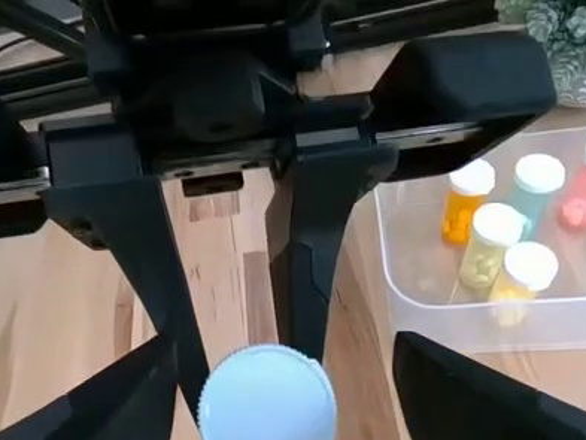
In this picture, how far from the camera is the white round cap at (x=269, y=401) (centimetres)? 9.3 cm
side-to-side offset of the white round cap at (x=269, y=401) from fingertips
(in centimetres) left by 0.6 cm
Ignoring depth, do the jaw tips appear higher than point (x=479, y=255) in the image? no
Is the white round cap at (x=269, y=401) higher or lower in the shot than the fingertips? lower
